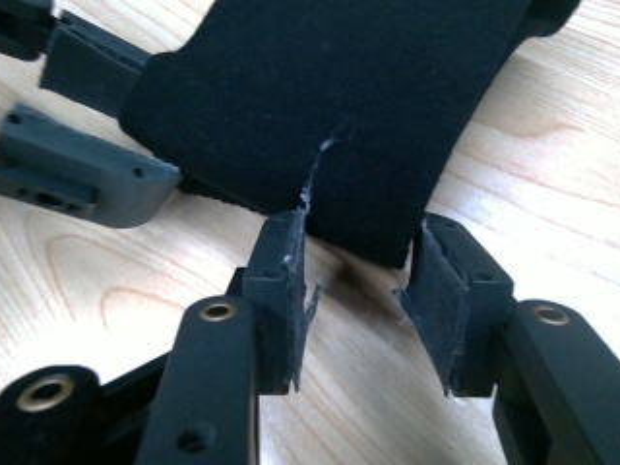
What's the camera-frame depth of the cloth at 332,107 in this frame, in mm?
106 mm
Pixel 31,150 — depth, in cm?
9.4 cm
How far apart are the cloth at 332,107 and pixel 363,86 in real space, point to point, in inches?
0.4 in
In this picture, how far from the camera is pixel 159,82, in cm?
11.3 cm
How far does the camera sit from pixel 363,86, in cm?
10.5 cm
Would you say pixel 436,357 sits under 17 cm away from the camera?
Yes
